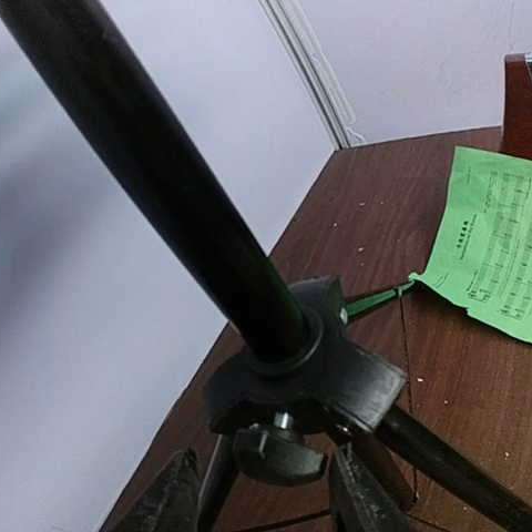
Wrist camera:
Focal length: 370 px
In this wrist-cam shot, is the green sheet at (517, 257) right of the fingers? True or false?
=> true
How far forward until the jaws are level with the green sheet at (517, 257)? In mm, please. A rough figure will do. Number only.
=> 259
Euclidean distance, fingertips → the tripod leg at (400, 431)? In mm, please. A rough figure will do. Number only.
=> 42
